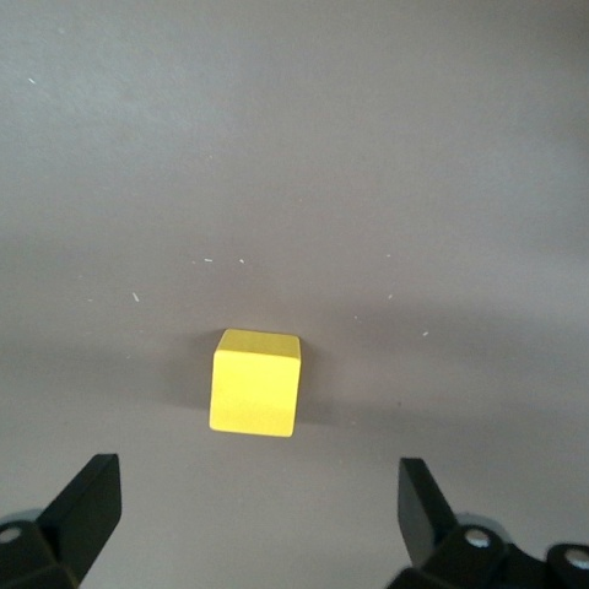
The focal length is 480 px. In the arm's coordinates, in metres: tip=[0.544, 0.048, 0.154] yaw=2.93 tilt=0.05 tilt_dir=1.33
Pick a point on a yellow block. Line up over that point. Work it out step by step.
Yellow block: at (255, 362)
Spot straight below the gripper: (274, 366)
Offset right in the image: about -0.011 m
Offset up in the image: about 0.003 m
Image right, in the arm's axes = (cos(yaw), sin(yaw)) = (cos(2.93), sin(2.93)) = (-0.978, 0.210)
Image up, in the arm's axes = (-sin(yaw), cos(yaw)) = (-0.210, -0.978)
Move = offset right * image right + offset up * image up = -0.011 * (-0.978, 0.210) + 0.003 * (-0.210, -0.978) = (0.010, -0.005) m
New position = tip + move = (0.544, 0.048) + (0.010, -0.005) = (0.554, 0.043) m
Length of the move = sqrt(0.010^2 + (-0.005)^2) = 0.011 m
Lined up already (within 0.02 m)? 0.011 < 0.02, so yes
